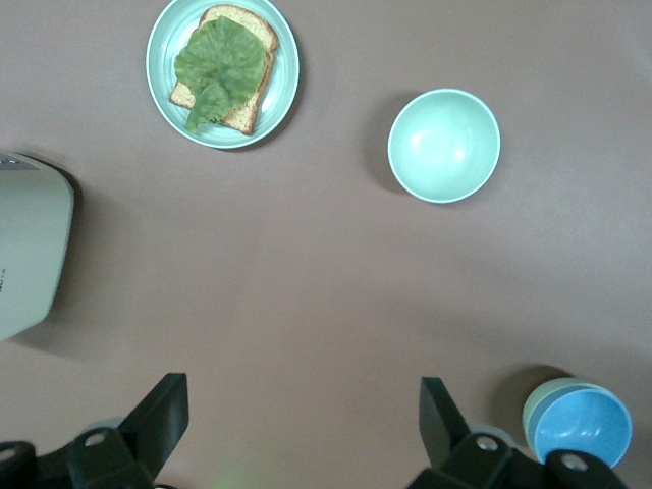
How much distance lies between the surface at (475,18) and the surface at (601,441), point to point (centimeters)? Answer: 59.1 cm.
How much distance lies between the surface at (100,47) and the surface at (202,141), point to point (centimeters)? Answer: 19.2 cm.
How much distance lies between the surface at (326,441) and the surface at (158,32), point to point (centimeters)? Answer: 63.4 cm.
